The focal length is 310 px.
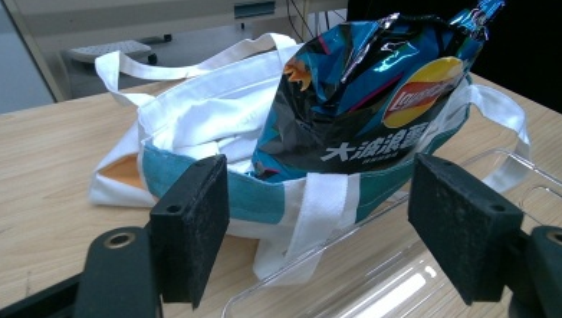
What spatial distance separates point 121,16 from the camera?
1.225 metres

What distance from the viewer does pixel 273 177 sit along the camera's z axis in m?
0.263

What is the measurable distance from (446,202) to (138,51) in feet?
6.291

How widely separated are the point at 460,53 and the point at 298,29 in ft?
5.124

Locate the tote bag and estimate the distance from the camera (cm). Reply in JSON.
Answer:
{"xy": [197, 137], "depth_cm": 32.8}

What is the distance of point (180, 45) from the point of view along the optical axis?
6.591 feet

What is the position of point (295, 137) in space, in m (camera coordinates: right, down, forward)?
(0.010, -0.015, 0.217)

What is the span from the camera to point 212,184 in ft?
0.282

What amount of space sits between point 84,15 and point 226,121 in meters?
1.170

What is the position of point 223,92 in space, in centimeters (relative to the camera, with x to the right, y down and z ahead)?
(-6.5, -7.5, 35.4)

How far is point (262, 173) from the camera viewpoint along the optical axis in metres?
0.272

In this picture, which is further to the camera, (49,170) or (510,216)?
(49,170)

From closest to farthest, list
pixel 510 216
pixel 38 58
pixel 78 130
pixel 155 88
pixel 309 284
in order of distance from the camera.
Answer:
pixel 510 216, pixel 309 284, pixel 78 130, pixel 155 88, pixel 38 58

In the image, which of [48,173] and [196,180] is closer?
[196,180]

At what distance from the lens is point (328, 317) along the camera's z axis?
8.84 inches

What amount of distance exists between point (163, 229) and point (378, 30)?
13.6 centimetres

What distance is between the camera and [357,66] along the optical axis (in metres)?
0.161

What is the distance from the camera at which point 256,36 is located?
6.754ft
